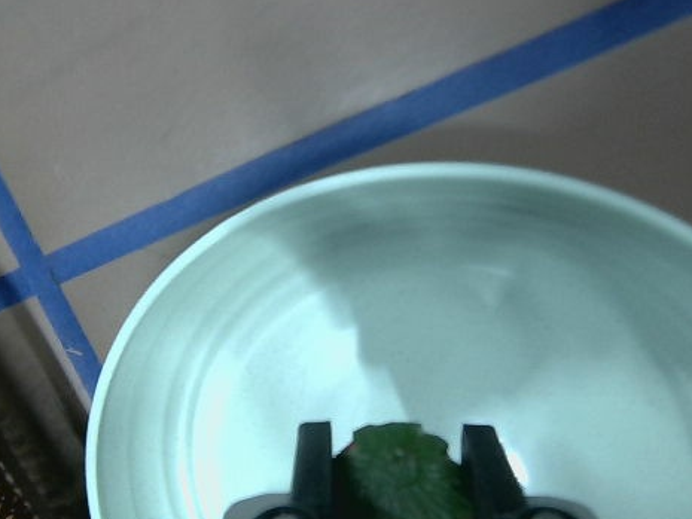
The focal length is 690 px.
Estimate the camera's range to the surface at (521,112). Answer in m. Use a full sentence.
In camera coordinates, the surface at (521,112) has a depth of 0.169 meters.
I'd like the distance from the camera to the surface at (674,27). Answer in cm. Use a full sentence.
Measured from the camera, the surface at (674,27) is 15.8 centimeters away.
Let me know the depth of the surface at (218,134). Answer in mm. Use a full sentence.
Seen from the camera, the surface at (218,134) lies at a depth of 186 millimeters.
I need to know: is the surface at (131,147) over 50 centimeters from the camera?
No
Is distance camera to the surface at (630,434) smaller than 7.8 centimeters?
No
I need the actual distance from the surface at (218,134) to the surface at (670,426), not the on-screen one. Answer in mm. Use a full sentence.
The surface at (670,426) lies at a distance from the surface at (218,134) of about 140 millimeters.
